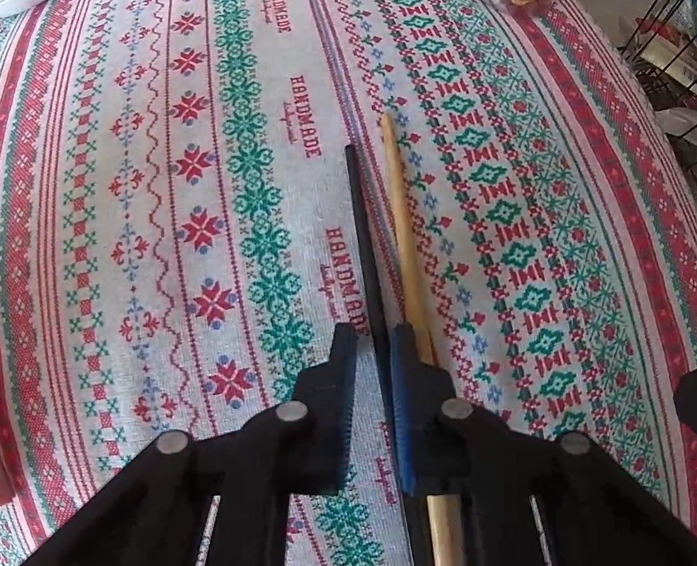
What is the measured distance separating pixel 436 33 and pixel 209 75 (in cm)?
11.0

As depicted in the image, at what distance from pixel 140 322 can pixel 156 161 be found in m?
0.064

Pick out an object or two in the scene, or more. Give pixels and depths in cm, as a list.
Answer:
- black chopstick (360, 233): 13.6 cm

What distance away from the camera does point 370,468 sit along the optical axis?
0.122 meters

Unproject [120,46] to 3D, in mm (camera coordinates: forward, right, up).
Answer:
(147, -122, 118)

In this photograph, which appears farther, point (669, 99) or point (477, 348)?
point (669, 99)

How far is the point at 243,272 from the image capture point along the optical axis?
0.437 ft

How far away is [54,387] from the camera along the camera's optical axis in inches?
4.71

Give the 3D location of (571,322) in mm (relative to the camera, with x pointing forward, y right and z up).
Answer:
(133, 87, -18)

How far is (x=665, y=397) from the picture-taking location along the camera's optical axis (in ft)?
0.415

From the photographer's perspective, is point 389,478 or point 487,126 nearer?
point 389,478

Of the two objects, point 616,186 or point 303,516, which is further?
point 616,186

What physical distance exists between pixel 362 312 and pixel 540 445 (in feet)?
0.256

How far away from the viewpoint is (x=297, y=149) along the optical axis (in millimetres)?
143

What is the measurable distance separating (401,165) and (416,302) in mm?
53

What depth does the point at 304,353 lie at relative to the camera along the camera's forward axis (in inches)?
5.09

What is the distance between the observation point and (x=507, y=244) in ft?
0.454

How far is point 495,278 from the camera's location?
0.135 meters
